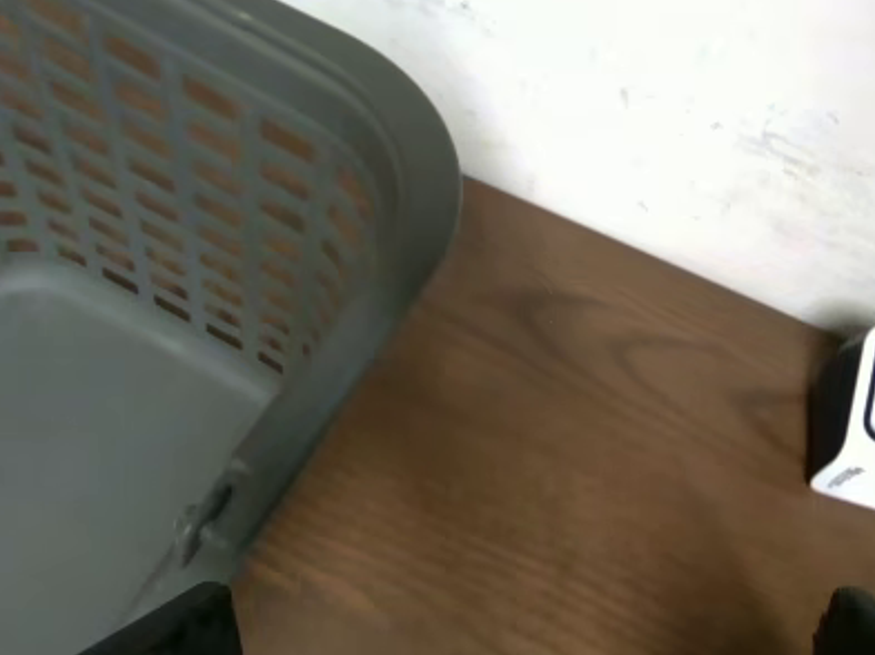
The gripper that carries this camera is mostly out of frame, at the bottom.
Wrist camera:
Could you work out how far sideways the hand has to go to line up with the grey perforated plastic basket located at 132,188?
A) left by 20.8 cm B) right by 20.8 cm
Answer: A
fingertips to the grey perforated plastic basket located at 132,188, forward component along the approach axis only?
A) 14.9 cm B) 66.4 cm C) 31.5 cm
Answer: C
